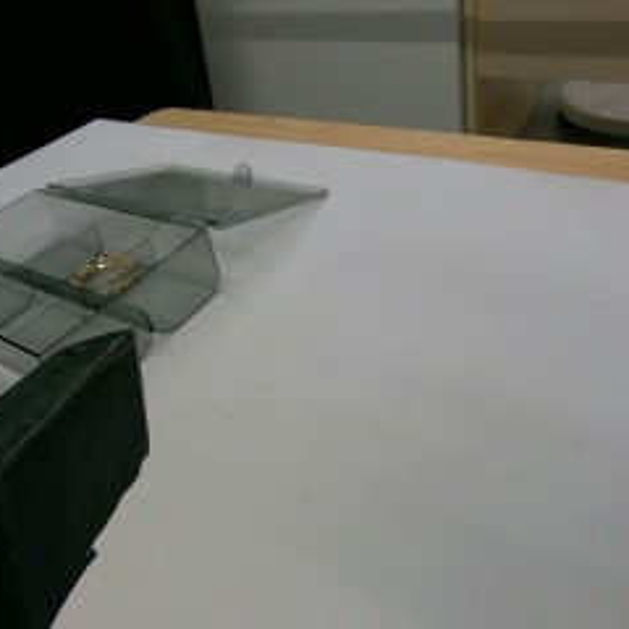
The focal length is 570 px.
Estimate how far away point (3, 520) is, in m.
0.059
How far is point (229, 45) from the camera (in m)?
1.597
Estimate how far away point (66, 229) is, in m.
0.439
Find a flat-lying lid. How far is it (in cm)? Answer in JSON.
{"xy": [169, 192], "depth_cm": 47.1}
